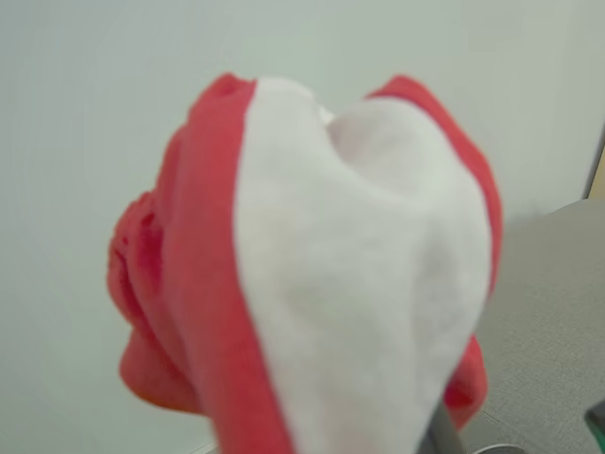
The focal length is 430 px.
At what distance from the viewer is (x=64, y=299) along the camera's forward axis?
21.00 inches

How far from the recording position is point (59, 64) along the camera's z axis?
0.483 m

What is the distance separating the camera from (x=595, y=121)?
1407 mm

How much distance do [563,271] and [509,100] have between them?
0.503 m

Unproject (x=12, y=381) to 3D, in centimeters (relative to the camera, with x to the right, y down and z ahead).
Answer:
(-33.9, 18.2, 51.8)

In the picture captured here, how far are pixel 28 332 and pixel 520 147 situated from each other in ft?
3.706

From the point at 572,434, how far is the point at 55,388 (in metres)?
0.619

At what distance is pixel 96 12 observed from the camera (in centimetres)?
49.1

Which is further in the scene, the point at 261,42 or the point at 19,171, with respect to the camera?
the point at 261,42

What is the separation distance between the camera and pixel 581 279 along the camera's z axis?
2.209 feet

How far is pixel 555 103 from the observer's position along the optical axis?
118.2cm

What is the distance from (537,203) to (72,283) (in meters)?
1.240

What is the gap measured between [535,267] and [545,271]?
0.019 meters

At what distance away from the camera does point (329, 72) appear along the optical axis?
69.6cm

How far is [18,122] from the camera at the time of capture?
47.1 cm

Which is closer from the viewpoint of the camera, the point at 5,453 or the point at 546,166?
the point at 5,453

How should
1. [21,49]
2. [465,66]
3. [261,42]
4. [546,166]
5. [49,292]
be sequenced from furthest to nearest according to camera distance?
[546,166] > [465,66] > [261,42] > [49,292] > [21,49]

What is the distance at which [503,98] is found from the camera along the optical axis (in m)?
1.009

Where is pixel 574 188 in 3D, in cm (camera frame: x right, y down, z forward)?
(96.2, -14.5, 144.4)

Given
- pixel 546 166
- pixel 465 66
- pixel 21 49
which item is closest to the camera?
pixel 21 49

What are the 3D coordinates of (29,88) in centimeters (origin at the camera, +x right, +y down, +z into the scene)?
(-26.9, -13.5, 47.1)

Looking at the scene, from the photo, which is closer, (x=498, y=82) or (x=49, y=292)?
(x=49, y=292)

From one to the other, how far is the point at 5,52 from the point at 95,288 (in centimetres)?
26.3
